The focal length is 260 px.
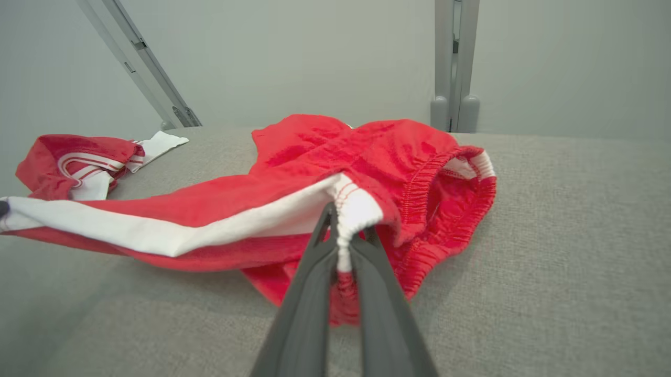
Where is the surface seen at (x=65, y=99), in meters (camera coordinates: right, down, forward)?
(-0.771, -0.254, 0.698)

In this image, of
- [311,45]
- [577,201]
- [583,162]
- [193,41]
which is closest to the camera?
[577,201]

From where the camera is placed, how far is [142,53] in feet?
2.95

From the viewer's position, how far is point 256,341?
18.1 cm

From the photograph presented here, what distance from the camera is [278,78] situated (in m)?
0.77

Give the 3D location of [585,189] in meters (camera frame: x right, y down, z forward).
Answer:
(0.209, 0.001, 0.209)

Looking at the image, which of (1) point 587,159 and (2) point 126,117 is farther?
(2) point 126,117

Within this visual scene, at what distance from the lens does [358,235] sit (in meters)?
0.08

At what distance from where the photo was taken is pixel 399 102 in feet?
2.20

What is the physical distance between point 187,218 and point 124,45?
3.369 ft

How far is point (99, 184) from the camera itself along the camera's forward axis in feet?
1.20

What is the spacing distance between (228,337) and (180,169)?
288mm

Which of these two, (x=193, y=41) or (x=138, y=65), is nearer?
(x=193, y=41)

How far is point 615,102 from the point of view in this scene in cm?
46.9

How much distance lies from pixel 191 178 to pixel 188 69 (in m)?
0.75

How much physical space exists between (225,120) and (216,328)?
974 millimetres

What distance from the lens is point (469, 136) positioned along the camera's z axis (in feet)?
1.03

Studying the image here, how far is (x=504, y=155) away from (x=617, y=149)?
0.10m

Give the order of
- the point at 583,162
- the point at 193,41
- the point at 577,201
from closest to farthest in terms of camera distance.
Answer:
1. the point at 577,201
2. the point at 583,162
3. the point at 193,41

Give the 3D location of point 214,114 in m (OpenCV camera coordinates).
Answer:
(-0.484, -0.294, 1.024)

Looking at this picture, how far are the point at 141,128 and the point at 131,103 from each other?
85mm

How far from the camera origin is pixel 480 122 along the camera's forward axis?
24.46 inches

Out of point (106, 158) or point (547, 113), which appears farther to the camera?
point (547, 113)
